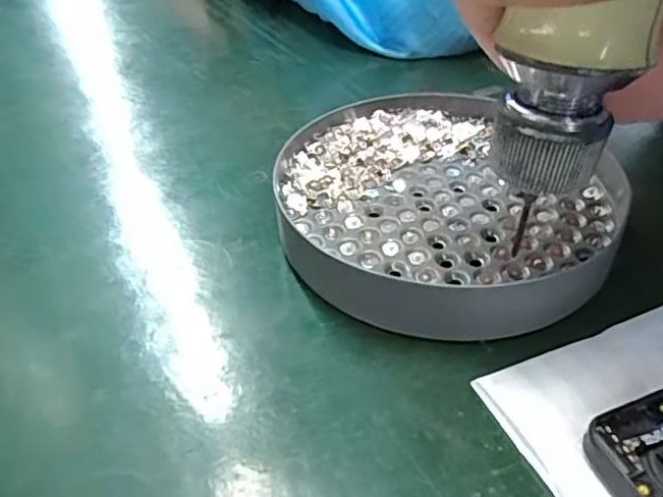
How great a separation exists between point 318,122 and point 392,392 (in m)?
0.115

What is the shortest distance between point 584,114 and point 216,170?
0.149 metres

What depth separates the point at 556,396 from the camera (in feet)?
0.488

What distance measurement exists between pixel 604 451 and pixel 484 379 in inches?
1.31

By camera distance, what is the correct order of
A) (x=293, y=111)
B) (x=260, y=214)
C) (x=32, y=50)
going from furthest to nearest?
(x=32, y=50)
(x=293, y=111)
(x=260, y=214)

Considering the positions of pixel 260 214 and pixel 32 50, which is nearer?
pixel 260 214

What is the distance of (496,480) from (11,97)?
0.297 meters

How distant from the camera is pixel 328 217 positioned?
0.196m

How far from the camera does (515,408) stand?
0.148 meters

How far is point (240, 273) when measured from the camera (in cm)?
19.1

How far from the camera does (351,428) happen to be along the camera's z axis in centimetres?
14.6

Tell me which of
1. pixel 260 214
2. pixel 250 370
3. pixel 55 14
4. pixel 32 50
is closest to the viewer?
pixel 250 370

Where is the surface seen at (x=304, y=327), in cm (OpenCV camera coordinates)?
(-0.8, 2.3, 17.2)

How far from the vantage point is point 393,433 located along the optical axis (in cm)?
14.5

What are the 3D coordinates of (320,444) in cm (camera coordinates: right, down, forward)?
(-0.3, 4.8, 14.3)

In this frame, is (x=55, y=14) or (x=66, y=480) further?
(x=55, y=14)

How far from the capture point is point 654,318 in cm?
16.8

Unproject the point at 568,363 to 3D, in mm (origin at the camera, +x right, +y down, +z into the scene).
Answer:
(64, 31, 159)

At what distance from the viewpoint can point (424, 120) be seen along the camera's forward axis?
237mm

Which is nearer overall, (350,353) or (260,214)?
(350,353)

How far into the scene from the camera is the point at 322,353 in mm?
164

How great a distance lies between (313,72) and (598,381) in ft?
0.733

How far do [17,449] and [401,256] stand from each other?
0.380 ft
